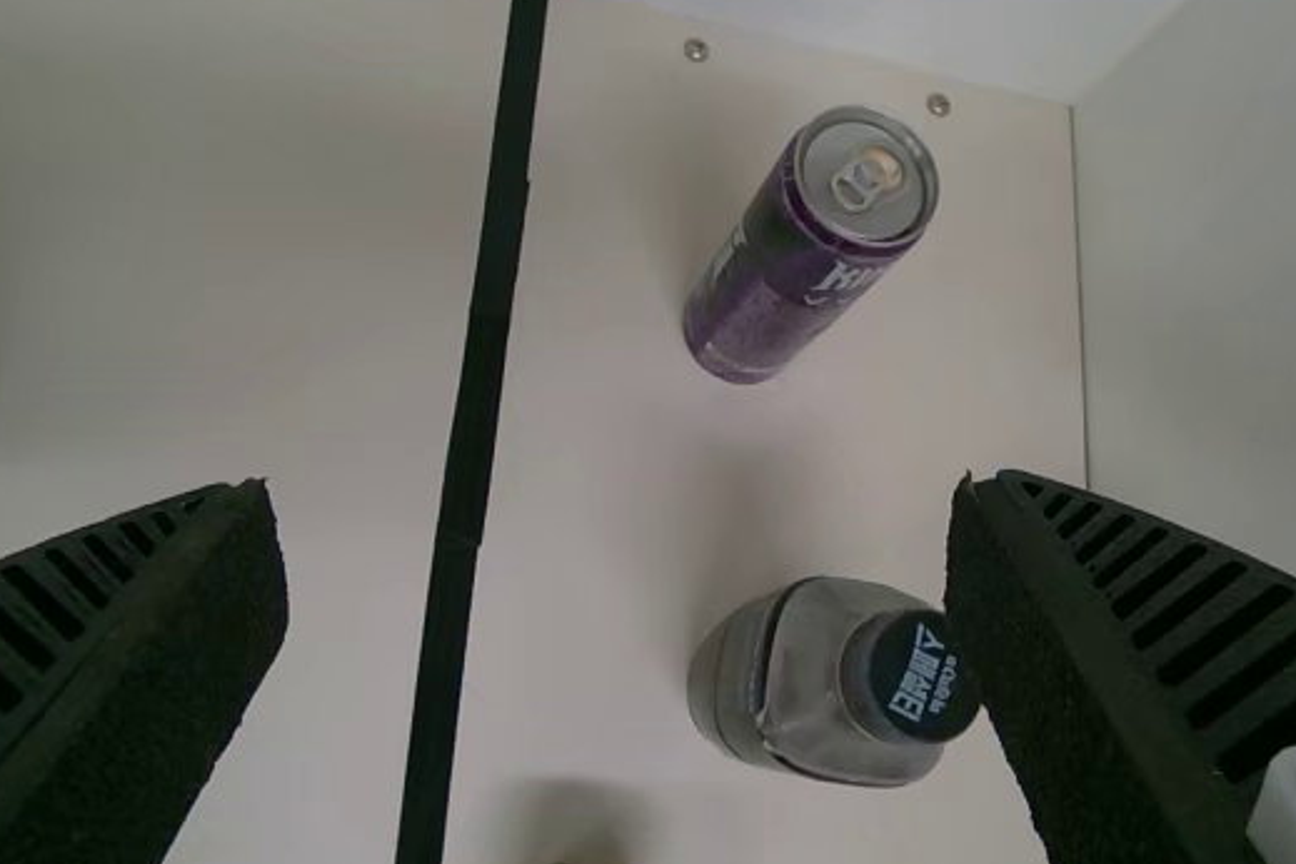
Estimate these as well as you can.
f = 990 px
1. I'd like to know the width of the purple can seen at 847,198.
Around 5.3 cm.
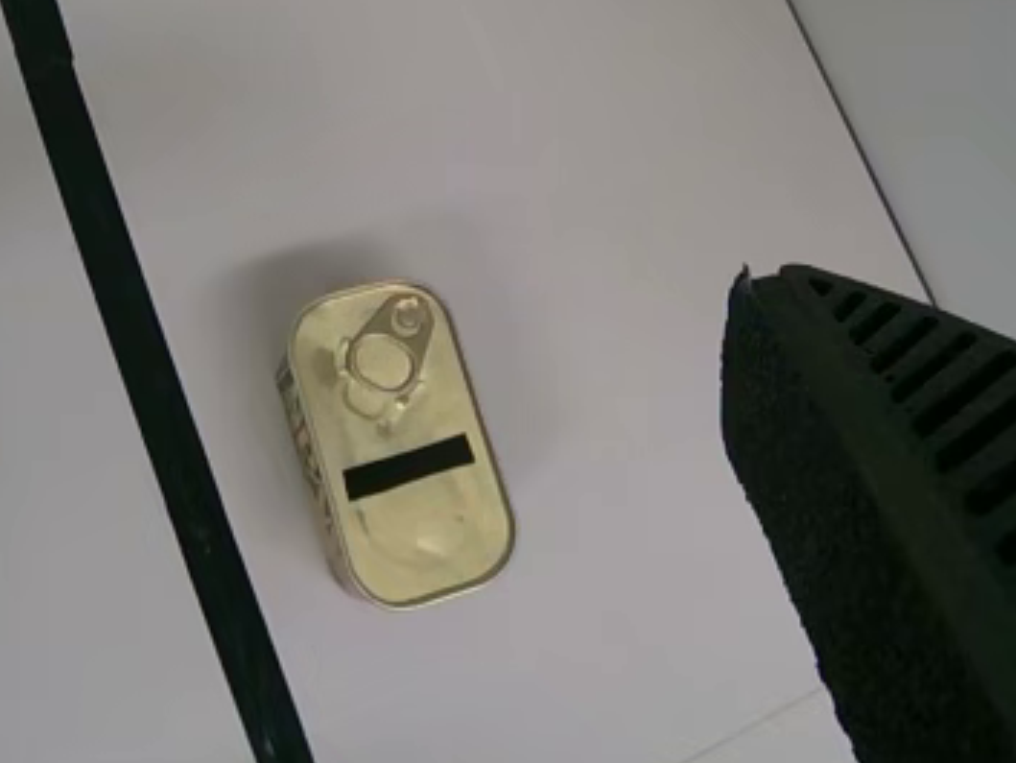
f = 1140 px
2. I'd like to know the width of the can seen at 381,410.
Around 6.0 cm.
